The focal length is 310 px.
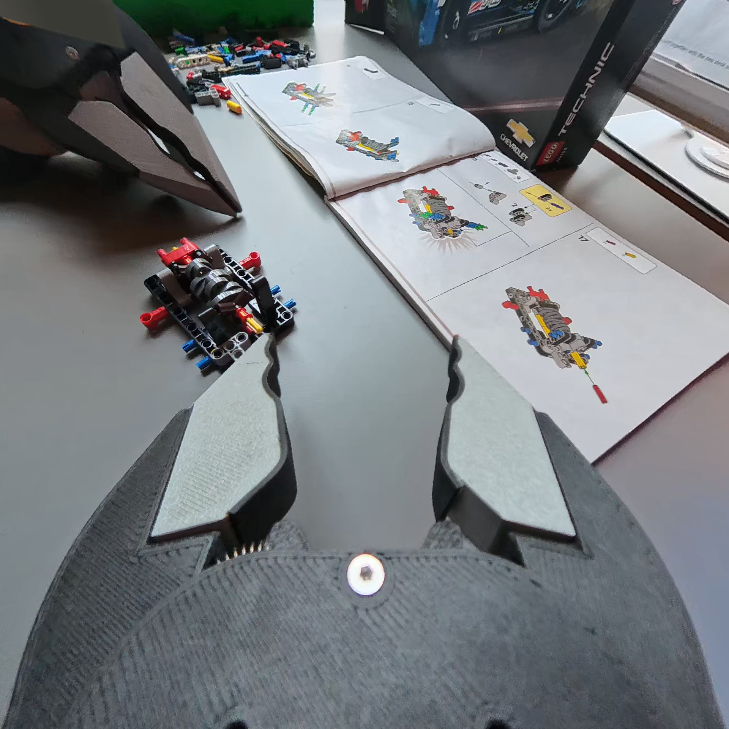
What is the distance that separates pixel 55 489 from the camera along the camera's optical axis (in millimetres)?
149

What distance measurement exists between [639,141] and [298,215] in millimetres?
387

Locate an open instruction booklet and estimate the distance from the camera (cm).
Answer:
[493, 244], 24.4 cm

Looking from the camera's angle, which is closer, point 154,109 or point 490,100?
point 154,109

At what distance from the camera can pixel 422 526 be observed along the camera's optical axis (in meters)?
0.149

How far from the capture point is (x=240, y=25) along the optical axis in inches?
17.09

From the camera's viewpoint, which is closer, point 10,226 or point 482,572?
point 482,572

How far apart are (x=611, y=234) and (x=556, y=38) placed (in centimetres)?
16.0

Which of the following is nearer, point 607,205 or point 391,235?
point 391,235

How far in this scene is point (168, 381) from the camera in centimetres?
18.0

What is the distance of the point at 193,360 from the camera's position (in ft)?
0.614

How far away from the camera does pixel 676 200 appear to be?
294mm

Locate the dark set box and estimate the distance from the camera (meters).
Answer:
(532, 79), 0.270 meters

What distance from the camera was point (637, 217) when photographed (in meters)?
0.277

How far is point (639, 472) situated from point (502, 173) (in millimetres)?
272

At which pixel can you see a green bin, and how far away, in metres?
[221, 11], 0.416 metres

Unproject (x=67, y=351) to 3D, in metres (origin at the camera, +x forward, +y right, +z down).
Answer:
(0.186, -0.180, -0.008)

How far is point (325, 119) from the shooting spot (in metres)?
0.326

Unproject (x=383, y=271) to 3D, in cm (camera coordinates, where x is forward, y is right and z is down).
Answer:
(23.0, 1.4, -7.0)

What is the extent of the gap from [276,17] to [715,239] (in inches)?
24.07
